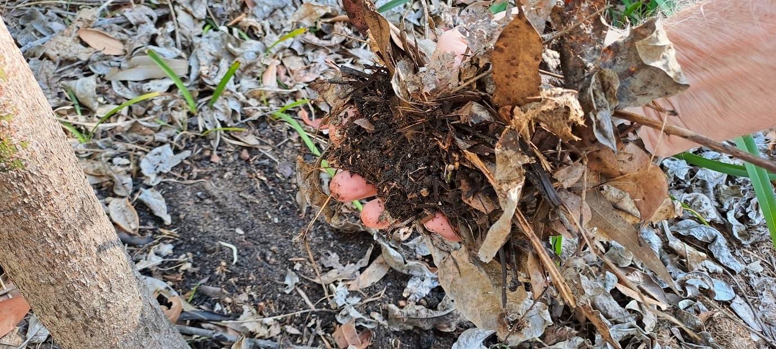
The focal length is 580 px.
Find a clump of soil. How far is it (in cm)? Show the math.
Location: (399, 150)
Edge pixels: (353, 82), (451, 217)
Span in pixels = sqrt((451 - 353)^2 + (217 - 82)^2) = 167 px
Actual span ≈ 7.4 cm
Distance = focal length * actual span / span in pixels = 580 * 7.4 / 167 = 25.7 cm
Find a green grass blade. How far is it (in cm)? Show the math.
Location: (308, 140)
Edge pixels: (282, 107), (360, 210)
Span in pixels = sqrt((360 - 282)^2 + (210 - 107)^2) = 129 px
Actual span ≈ 9.1 cm
Distance = focal length * actual span / span in pixels = 580 * 9.1 / 129 = 40.9 cm
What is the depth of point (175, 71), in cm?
43.0
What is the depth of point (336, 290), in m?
0.359
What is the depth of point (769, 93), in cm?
25.8
